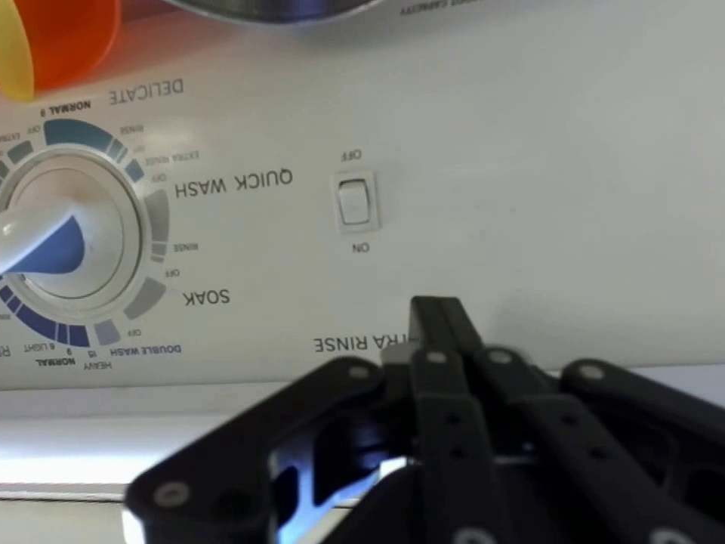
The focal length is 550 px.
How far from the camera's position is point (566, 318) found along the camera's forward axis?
0.19 m

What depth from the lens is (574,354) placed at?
0.19 meters

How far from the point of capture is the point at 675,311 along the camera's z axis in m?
0.18

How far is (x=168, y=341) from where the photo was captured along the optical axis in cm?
21.8

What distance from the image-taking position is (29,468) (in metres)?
0.22

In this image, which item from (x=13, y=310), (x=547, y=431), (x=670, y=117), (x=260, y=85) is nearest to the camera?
(x=547, y=431)

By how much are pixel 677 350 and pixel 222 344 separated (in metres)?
0.16

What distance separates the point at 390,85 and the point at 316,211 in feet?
0.17

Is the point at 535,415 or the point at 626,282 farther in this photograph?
the point at 626,282

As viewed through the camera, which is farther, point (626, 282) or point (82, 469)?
point (82, 469)

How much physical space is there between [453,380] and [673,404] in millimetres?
42

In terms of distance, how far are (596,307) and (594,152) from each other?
51 mm

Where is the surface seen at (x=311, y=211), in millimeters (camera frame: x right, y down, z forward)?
(-19, -22, 200)

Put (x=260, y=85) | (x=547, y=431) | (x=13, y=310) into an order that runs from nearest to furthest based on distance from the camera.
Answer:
(x=547, y=431), (x=260, y=85), (x=13, y=310)

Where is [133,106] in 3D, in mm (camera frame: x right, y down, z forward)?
(-89, -64, 210)

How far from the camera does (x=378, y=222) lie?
19.7 cm

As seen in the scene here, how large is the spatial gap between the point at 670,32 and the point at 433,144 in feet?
0.26

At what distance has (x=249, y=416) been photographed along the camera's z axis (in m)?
0.10

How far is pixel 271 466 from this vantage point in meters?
0.09

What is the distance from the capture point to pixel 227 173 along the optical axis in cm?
20.5

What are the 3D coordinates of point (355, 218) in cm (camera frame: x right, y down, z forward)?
(-0.3, -1.9, 19.8)

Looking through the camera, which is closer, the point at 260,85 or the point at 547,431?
the point at 547,431

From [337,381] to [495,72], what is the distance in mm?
124
